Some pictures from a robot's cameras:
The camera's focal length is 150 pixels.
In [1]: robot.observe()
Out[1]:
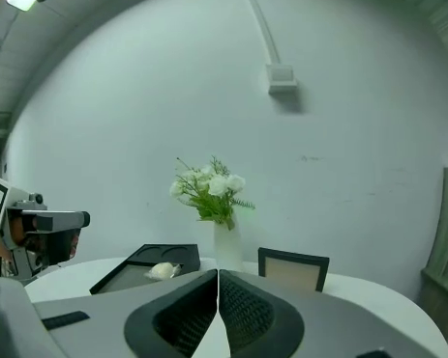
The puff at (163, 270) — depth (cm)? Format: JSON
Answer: {"result_cm": 26.6}
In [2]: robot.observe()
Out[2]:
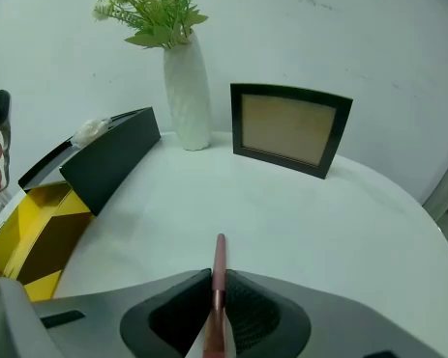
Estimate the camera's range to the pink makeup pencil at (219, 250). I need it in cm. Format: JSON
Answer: {"result_cm": 11.3}
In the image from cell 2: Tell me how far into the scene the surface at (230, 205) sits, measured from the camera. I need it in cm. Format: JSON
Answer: {"result_cm": 16.2}
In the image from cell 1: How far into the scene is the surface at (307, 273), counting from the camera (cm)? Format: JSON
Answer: {"result_cm": 24.1}
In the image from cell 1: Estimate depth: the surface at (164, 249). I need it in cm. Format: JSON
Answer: {"result_cm": 40.6}
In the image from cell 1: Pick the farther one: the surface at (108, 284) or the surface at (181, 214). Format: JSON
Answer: {"result": "surface at (181, 214)"}
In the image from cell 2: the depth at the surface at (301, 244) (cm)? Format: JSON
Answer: {"result_cm": 11.9}
